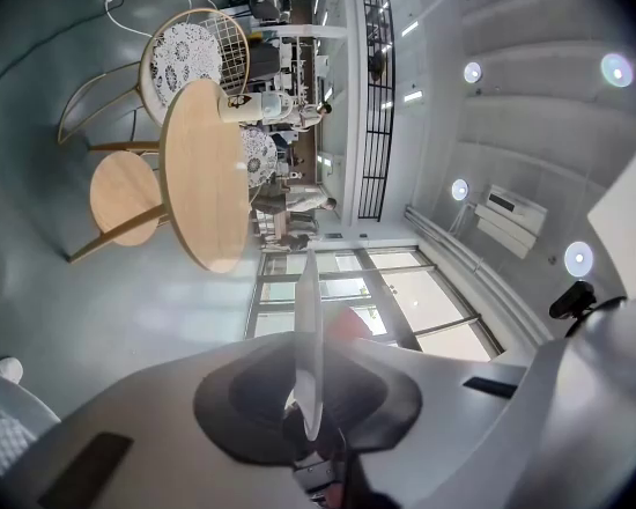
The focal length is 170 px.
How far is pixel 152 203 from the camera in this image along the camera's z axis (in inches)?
20.71

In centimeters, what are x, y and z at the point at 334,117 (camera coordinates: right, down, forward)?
(53.4, -395.5, 422.8)

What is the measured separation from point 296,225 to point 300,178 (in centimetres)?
357.2

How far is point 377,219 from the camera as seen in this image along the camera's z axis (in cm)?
516.9

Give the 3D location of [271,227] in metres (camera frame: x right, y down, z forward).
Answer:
(-0.925, -0.538, 3.337)

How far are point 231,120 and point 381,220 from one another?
526.8 centimetres

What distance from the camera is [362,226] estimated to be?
476.7 centimetres

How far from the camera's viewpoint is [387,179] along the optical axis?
4.496 meters

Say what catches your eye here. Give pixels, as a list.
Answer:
- plate [309, 323]
- watermelon [346, 325]

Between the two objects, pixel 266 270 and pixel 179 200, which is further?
pixel 266 270

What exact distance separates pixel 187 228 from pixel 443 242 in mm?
4733

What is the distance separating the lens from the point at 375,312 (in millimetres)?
2944

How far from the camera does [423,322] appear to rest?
2.800m

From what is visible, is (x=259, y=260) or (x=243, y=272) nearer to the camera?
(x=243, y=272)

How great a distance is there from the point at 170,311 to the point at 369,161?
5033mm

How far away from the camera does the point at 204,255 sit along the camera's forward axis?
0.349 metres

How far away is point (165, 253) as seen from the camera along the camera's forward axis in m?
1.090

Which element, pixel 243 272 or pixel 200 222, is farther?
pixel 243 272
